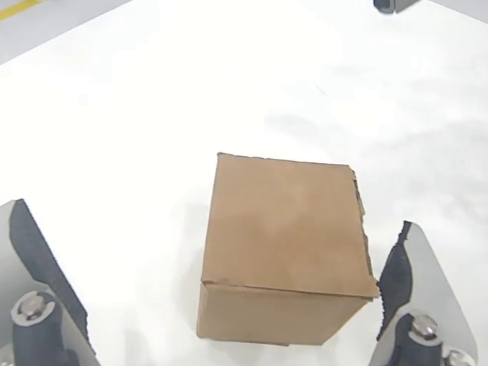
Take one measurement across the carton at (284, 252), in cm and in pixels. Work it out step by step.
True span ≈ 7.8 cm
Edges: (205, 245), (370, 261)
Span in pixels = sqrt((370 - 205)^2 + (261 - 245)^2) = 166 px
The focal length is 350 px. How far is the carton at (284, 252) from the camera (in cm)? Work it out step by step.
Depth = focal length * true span / span in pixels = 350 * 7.8 / 166 = 16.4 cm
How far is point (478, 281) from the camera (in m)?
0.253
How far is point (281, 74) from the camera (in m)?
0.387
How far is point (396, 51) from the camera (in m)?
0.439
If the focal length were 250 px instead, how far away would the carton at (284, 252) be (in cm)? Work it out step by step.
Depth = focal length * true span / span in pixels = 250 * 7.8 / 166 = 11.7 cm
